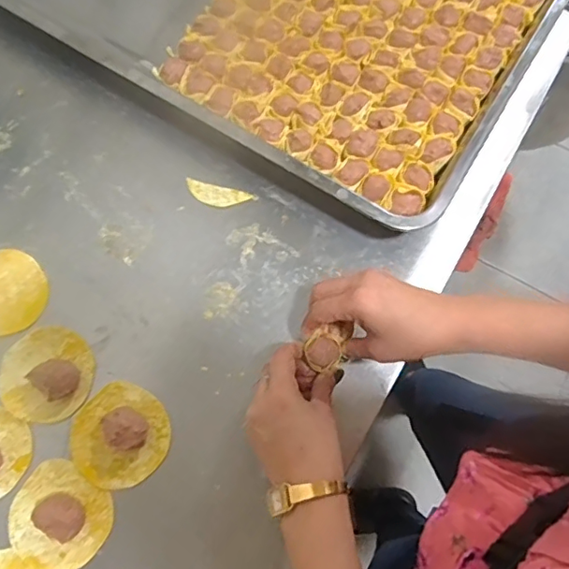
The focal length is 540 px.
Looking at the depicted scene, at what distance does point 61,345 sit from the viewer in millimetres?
473

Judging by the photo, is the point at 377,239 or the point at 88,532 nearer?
the point at 88,532

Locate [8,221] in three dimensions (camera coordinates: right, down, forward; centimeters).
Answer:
(-26.1, -6.0, 50.4)

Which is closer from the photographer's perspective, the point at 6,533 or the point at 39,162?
the point at 6,533

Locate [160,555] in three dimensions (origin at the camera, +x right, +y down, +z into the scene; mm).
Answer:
(-100, 219, 428)

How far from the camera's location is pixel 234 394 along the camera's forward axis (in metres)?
0.465

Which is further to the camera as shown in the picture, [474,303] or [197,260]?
[197,260]

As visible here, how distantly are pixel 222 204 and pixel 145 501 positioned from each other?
0.894ft

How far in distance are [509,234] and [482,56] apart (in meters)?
0.899

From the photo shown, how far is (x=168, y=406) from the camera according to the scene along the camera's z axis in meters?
0.463

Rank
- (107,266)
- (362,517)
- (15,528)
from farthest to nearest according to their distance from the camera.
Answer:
(362,517), (107,266), (15,528)

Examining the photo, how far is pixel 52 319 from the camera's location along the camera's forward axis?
48.0cm

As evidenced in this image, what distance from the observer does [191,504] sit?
43.9 centimetres

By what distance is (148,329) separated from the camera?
0.479 m

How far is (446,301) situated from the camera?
403mm

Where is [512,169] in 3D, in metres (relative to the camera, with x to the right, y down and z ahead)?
(0.575, -0.289, 1.379)

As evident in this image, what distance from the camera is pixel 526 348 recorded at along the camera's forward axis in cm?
37.5

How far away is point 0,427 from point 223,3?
0.454m

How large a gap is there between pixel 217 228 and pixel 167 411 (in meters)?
0.173

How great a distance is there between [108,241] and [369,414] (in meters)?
0.286

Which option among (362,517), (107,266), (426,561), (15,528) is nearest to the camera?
(426,561)

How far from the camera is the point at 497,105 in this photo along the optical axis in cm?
50.0

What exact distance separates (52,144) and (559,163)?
1281 millimetres
